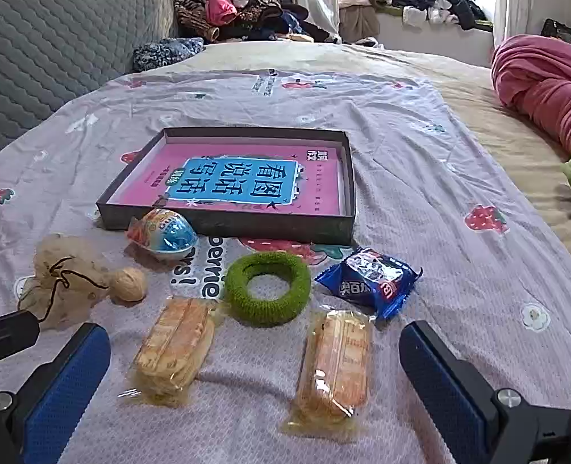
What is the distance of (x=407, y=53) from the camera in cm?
140.4

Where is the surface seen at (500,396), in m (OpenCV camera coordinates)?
(0.054, 0.041, 0.067)

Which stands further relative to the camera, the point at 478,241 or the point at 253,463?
the point at 478,241

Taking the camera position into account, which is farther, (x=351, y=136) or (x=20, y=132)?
(x=20, y=132)

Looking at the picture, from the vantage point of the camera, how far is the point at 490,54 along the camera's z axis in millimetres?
2307

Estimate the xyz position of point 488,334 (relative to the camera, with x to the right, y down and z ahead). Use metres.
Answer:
(0.175, 0.087, 0.253)

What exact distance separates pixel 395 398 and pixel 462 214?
0.873ft

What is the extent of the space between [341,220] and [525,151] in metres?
0.515

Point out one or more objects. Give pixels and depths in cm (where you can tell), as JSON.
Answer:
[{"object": "bed", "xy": [403, 168], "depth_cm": 49.1}, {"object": "rolled pink quilt", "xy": [569, 97]}, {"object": "tray", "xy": [124, 182], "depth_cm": 43.6}, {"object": "book", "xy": [238, 179], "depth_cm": 46.4}, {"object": "window sill", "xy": [480, 25]}]

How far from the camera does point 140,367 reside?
8.03 inches

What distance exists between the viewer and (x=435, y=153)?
53.0 centimetres

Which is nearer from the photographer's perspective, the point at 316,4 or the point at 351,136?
the point at 351,136

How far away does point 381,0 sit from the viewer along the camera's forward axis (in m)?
2.228

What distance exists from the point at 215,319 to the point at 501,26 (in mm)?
3071

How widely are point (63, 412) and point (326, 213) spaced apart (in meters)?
0.355

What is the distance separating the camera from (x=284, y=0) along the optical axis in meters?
2.124

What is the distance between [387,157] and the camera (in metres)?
0.517

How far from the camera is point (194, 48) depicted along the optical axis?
134.3 centimetres
